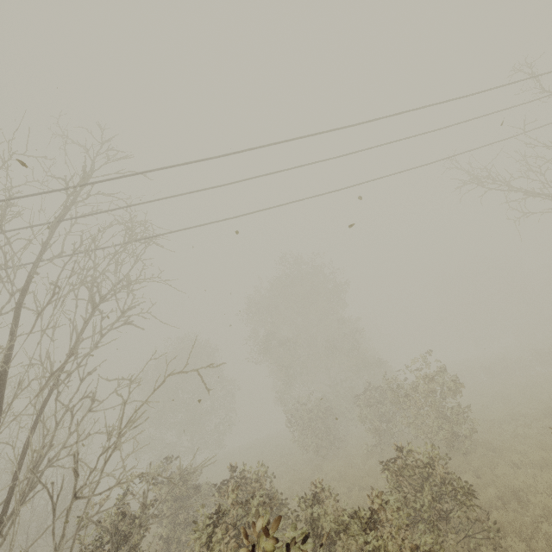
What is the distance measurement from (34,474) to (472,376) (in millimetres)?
34831

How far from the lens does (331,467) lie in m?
14.8

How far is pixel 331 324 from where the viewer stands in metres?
28.8

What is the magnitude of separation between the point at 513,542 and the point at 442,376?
274 inches

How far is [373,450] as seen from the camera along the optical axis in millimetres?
15805

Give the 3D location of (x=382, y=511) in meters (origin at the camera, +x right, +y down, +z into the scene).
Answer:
(1.87, 4.14, 4.84)

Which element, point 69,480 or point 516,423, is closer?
point 516,423

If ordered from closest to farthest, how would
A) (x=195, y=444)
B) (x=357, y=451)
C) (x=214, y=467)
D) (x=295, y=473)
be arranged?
1. (x=295, y=473)
2. (x=357, y=451)
3. (x=214, y=467)
4. (x=195, y=444)

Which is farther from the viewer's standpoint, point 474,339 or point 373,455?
point 474,339

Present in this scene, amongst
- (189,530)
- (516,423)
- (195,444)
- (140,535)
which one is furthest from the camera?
(195,444)

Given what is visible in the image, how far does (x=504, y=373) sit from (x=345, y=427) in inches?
591

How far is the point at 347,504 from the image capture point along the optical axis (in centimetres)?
695

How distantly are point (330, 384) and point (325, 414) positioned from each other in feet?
33.2

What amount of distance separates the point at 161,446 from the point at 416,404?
103 ft

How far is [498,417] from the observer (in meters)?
14.0

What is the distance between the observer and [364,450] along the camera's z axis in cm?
1572

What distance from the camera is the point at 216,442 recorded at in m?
32.1

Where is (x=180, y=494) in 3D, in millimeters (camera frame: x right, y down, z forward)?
(-3704, 8497, 10727)

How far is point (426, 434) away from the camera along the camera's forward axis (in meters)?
11.7

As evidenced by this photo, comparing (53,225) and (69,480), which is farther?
(69,480)

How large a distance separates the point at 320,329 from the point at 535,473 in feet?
78.1
